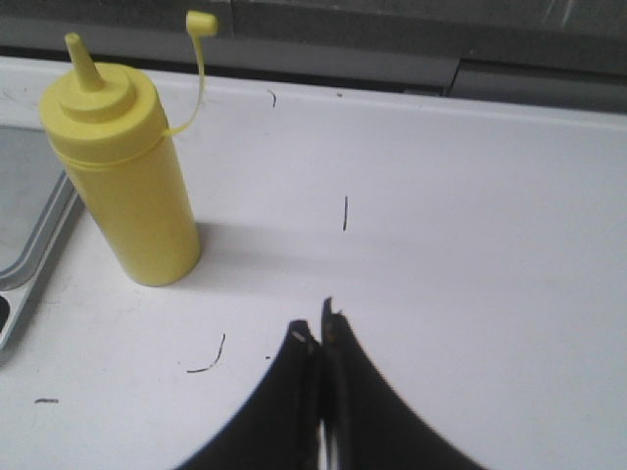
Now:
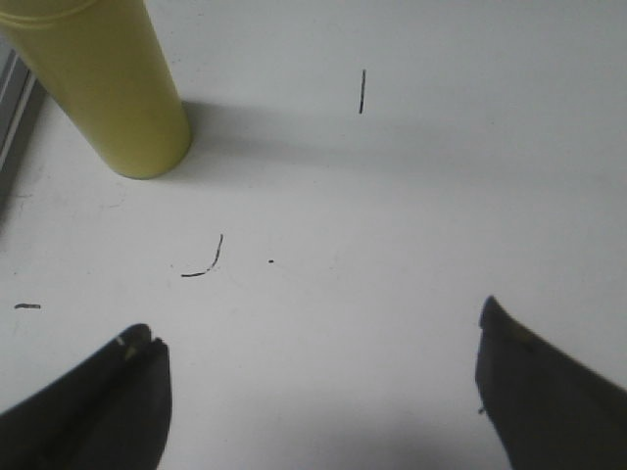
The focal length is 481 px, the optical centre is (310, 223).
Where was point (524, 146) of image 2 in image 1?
[483, 257]
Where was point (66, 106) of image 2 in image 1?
[103, 227]
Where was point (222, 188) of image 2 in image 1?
[225, 294]
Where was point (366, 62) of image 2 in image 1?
[348, 189]
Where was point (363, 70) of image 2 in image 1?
[346, 196]
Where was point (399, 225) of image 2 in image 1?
[379, 325]
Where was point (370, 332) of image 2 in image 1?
hidden
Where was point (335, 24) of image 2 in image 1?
[322, 160]
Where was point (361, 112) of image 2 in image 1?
[344, 229]
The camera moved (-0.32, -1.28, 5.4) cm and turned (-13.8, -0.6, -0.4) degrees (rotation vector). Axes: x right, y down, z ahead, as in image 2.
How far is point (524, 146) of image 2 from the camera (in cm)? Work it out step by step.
In image 1: (483, 257)
Lens distortion: small
Corrected for the turn = (483, 257) rotated by (13.8, 0.6, 0.4) degrees = (491, 141)
Disparity in x = 491 - 524 = -33 px
Pixels from centre = 491 - 310 = 181 px
Depth = (focal length × move right - pixels from centre × move ahead) / disparity = (481 × (-0.32) - 181 × 5.4) / (-33) = (-153.92 - 977.4) / (-33) = -1131.32 / (-33) = 34.3 cm
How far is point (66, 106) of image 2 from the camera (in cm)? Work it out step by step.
In image 1: (103, 227)
Lens distortion: small
Corrected for the turn = (103, 227) rotated by (13.8, 0.6, 0.4) degrees = (104, 108)
Disparity in x = 104 - 66 = 38 px
Pixels from centre = 104 - 310 = -206 px
Depth = (focal length × move right - pixels from centre × move ahead) / disparity = (481 × (-0.32) - (-206) × 5.4) / 38 = (-153.92 - (-1112.4)) / 38 = 958.48 / 38 = 25.2 cm
